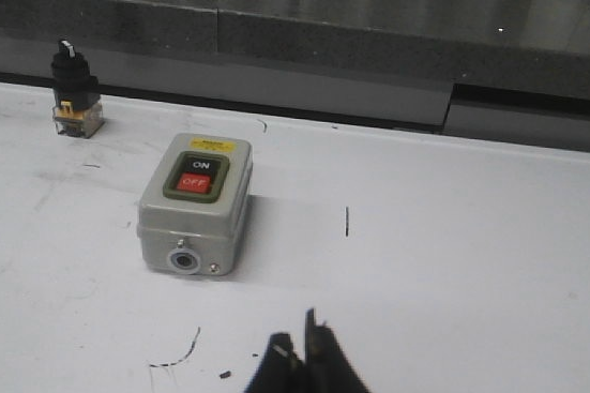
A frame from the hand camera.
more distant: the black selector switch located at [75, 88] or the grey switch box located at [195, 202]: the black selector switch
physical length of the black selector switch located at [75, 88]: 7.1cm
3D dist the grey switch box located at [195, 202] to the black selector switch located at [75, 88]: 19.8cm
